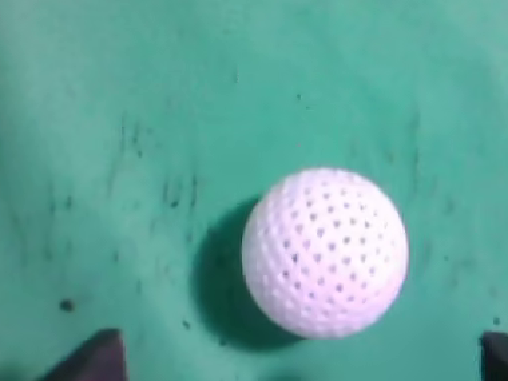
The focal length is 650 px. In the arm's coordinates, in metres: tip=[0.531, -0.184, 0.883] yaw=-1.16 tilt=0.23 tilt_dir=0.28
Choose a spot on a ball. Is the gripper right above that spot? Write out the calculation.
Ball: at (325, 237)
Going straight down, the gripper lands at: (291, 273)
Error right in the picture ≈ 0.008 m
Error up in the picture ≈ 0.008 m
Picture right, in the arm's axes = (cos(yaw), sin(yaw)) = (cos(-1.16), sin(-1.16)) = (0.399, -0.917)
Picture up, in the arm's axes = (-sin(yaw), cos(yaw)) = (0.917, 0.399)
Move = error right · picture right + error up · picture up = 0.008 · (0.399, -0.917) + 0.008 · (0.917, 0.399) = (0.011, -0.004) m
New position = tip + move = (0.531, -0.184) + (0.011, -0.004) = (0.542, -0.188) m
Length of the move = √(0.011² + (-0.004)²) = 0.012 m
Lined up (within 0.02 m)? 0.012 < 0.02, so yes
